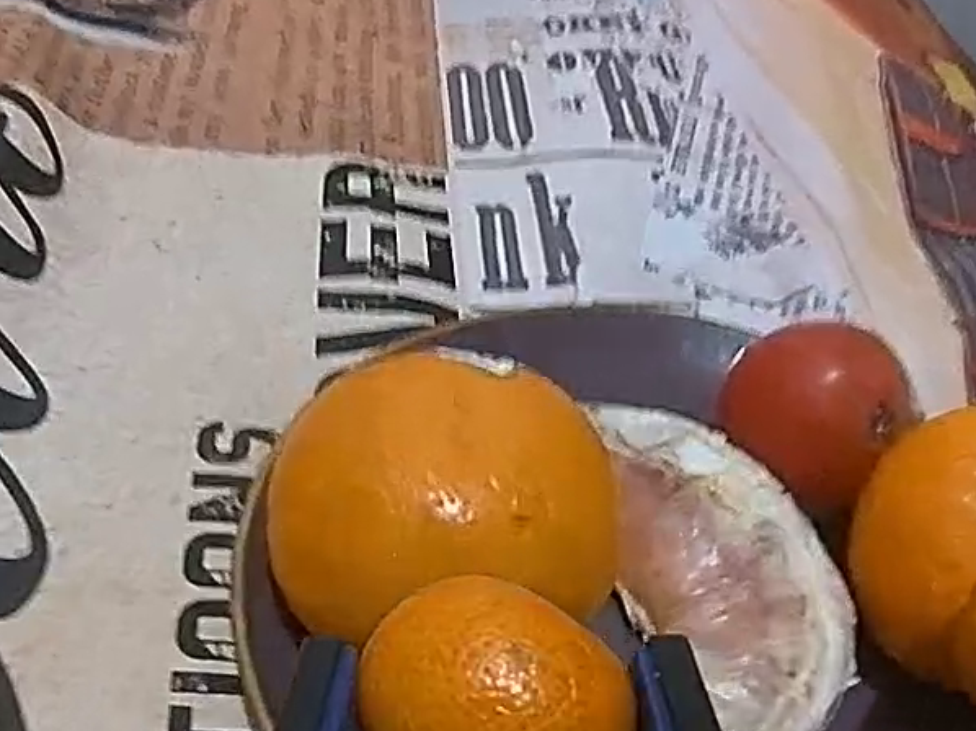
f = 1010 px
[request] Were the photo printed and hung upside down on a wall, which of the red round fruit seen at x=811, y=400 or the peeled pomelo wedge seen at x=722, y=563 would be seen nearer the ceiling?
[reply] The peeled pomelo wedge.
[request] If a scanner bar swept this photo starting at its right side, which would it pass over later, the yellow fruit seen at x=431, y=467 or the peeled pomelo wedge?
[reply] The yellow fruit.
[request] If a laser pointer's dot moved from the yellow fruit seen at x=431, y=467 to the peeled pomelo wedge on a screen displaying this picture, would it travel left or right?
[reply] Right.
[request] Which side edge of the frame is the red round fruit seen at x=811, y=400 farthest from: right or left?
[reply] Left.
